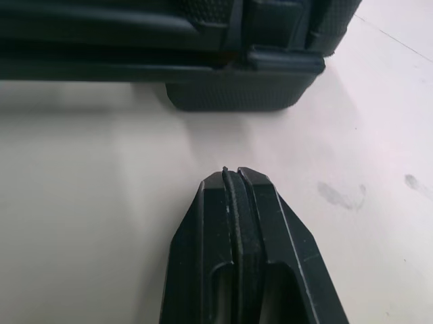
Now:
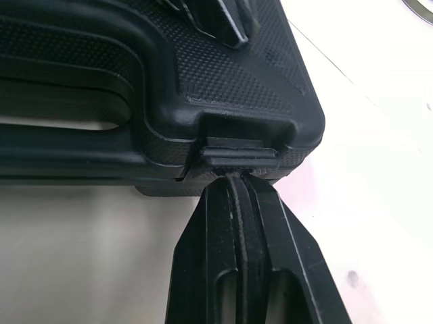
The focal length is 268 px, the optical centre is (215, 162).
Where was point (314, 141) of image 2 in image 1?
[344, 0]
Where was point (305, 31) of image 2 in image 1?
out of view
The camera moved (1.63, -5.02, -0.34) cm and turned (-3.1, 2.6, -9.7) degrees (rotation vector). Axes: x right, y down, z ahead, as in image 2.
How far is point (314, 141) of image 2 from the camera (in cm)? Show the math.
In image 1: (344, 0)
Lens distortion: small
Corrected for the turn = (344, 0) rotated by (3.1, -2.6, 9.7) degrees = (360, 7)
Parallax in y = 7 - 141 = -134 px
Pixels from centre = 7 - 162 = -155 px
Depth = (focal length * move down - pixels from centre * move ahead) / parallax = (268 * (-5.02) - (-155) * (-0.34)) / (-134) = (-1345.36 - 52.7) / (-134) = -1398.06 / (-134) = 10.4 cm
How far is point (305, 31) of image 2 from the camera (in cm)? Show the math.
In image 1: out of view, so can't triangulate
Depth: about 24.6 cm
